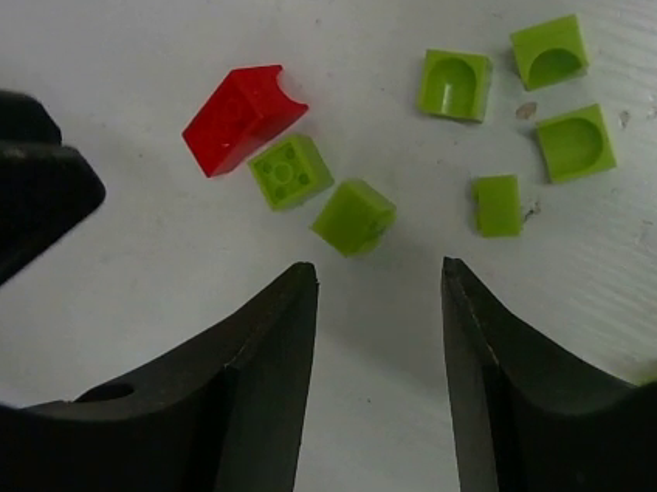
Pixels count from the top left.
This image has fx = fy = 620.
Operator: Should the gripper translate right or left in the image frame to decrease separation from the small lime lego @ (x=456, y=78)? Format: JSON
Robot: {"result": "right"}
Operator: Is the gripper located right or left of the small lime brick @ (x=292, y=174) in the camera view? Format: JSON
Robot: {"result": "right"}
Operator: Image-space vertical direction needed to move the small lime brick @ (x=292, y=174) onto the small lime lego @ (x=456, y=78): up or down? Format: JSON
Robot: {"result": "up"}
